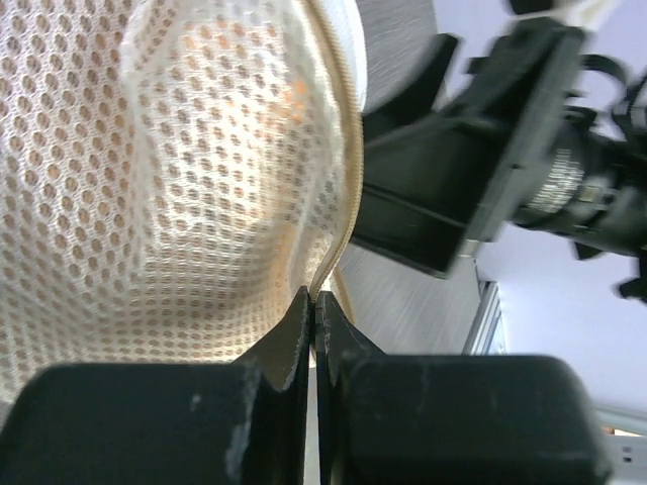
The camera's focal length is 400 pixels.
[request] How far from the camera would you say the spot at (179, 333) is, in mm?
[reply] Around 156 mm.
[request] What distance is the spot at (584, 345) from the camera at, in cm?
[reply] Around 72.5 cm.
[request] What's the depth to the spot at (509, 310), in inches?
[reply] 30.5 in.
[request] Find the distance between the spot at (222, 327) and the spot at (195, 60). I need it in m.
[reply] roughly 0.100 m
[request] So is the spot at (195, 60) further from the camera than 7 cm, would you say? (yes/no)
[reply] Yes
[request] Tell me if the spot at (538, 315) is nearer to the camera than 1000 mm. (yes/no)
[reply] Yes
